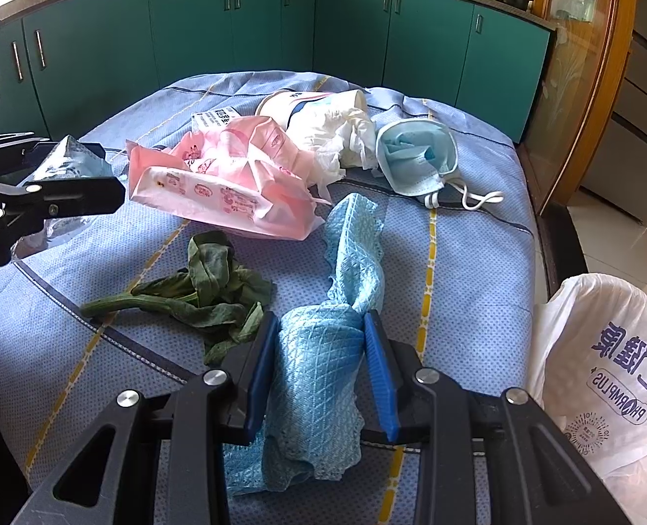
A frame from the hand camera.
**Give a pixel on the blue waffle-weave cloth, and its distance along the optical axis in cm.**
(318, 367), 10cm

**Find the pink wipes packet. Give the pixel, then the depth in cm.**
(224, 190), 15cm

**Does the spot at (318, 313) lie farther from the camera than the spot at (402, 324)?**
no

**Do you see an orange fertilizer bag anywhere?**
no

